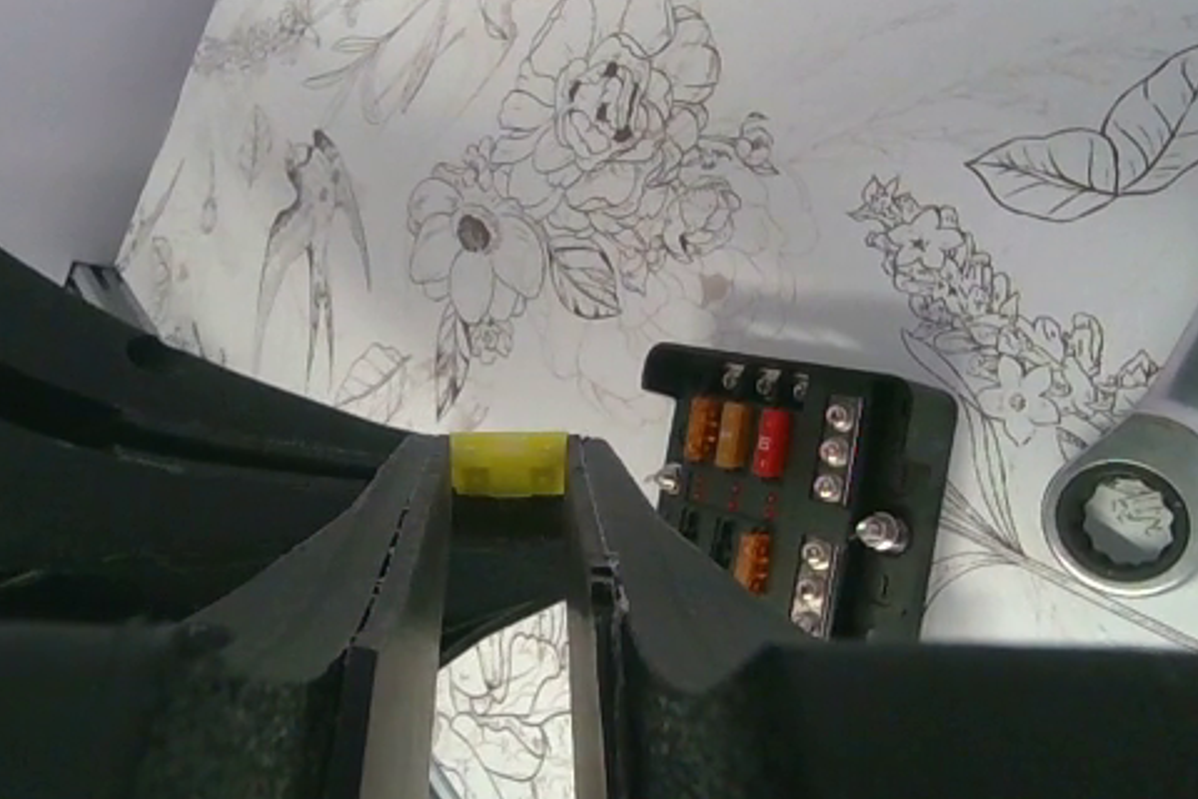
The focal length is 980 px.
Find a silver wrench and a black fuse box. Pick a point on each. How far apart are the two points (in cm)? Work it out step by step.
Silver wrench: pixel (1171, 443), depth ≈ 22.9 cm
Black fuse box: pixel (804, 473), depth ≈ 27.8 cm
Gap across the image ≈ 7.4 cm
Depth gap = 27.8 - 22.9 = 4.9 cm
Distance = √(gap across the image² + depth gap²) = √(7.4² + 4.9²) = 8.9 cm
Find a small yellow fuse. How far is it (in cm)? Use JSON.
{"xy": [490, 463], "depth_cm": 14.8}
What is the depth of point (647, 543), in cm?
10.0
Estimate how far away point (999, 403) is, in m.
0.269
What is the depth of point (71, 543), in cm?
13.3
